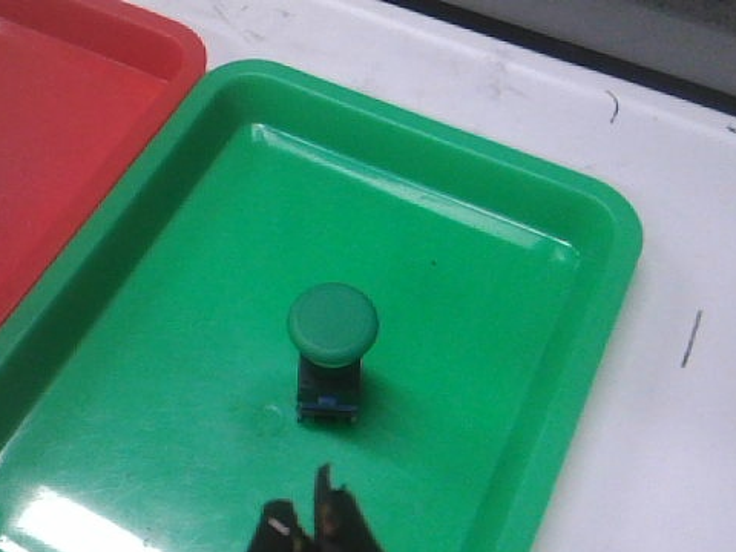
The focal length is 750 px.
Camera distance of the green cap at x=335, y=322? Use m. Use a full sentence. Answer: From the viewpoint of this photo, the green cap at x=335, y=322 is 0.311 m away.
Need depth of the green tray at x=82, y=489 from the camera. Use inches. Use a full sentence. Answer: In camera coordinates, the green tray at x=82, y=489 has a depth of 14.0 in.
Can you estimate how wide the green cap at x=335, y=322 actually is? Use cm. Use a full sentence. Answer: Side to side, the width of the green cap at x=335, y=322 is about 3.7 cm.
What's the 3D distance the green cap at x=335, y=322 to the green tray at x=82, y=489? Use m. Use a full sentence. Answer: Taking depth into account, the green cap at x=335, y=322 and the green tray at x=82, y=489 are 0.146 m apart.
